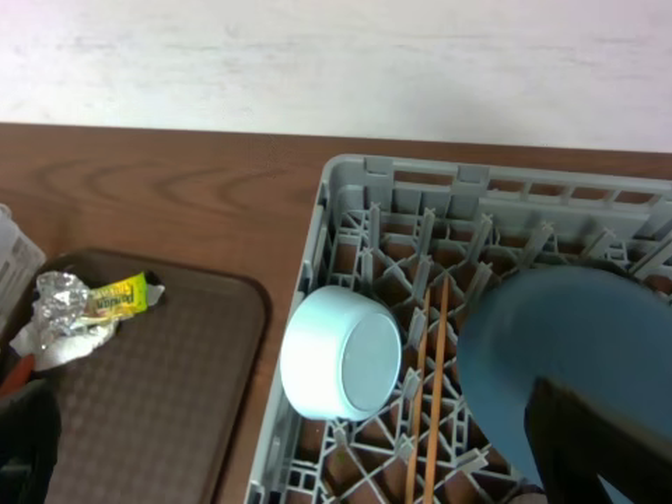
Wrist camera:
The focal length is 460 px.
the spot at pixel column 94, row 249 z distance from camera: 22 in
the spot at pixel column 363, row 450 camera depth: 17 in
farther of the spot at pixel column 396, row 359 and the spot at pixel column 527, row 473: The spot at pixel column 396, row 359
